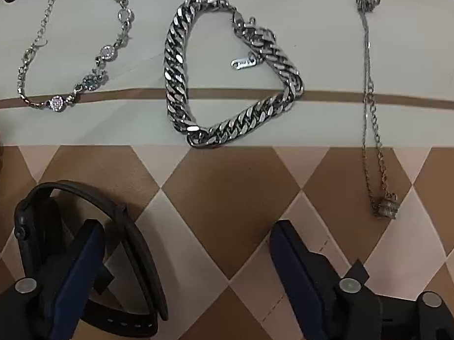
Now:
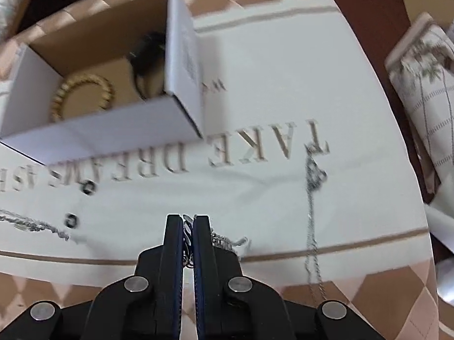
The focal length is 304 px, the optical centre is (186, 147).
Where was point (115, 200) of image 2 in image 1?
[52, 4]
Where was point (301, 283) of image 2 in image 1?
[353, 144]
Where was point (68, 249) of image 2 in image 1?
out of view
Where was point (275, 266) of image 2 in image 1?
[322, 111]
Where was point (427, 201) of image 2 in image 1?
hidden
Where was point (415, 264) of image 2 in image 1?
out of view
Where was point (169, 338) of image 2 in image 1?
on the gripper
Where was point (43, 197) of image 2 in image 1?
out of view
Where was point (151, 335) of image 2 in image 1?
on the gripper
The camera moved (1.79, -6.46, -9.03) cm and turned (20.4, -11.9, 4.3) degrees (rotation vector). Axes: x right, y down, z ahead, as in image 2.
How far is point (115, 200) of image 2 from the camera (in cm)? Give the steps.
Same point in image 1: (52, 4)
Lens distortion: too large to triangulate
Estimated depth ≈ 25.7 cm
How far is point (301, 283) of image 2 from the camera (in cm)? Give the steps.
Same point in image 1: (353, 144)
Lens distortion: too large to triangulate
Estimated depth ≈ 18.7 cm
